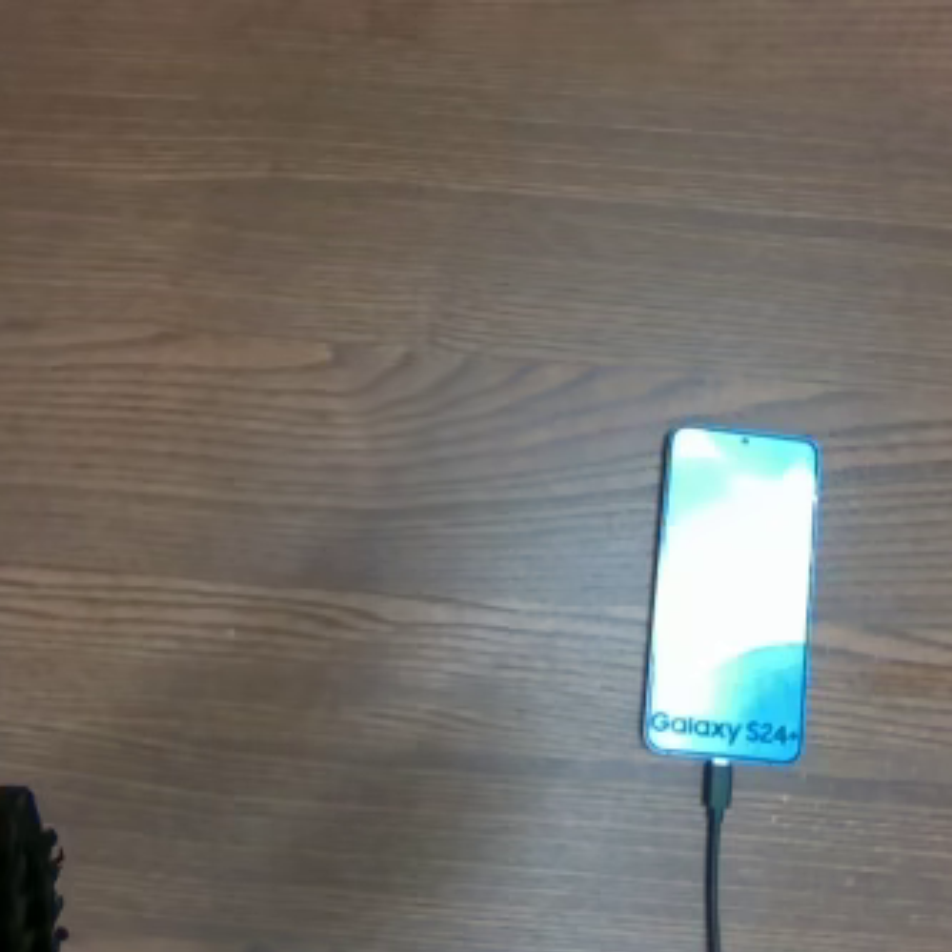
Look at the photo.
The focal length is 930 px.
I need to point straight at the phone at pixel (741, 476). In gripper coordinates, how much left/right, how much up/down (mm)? To line the gripper up with the phone at pixel (741, 476) in its own frame, it should move 112 mm to the right and 110 mm down.
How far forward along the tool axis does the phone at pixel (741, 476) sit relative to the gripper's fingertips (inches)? In the gripper's forward direction, the gap from the tips to the phone at pixel (741, 476) measures 13.6 in.
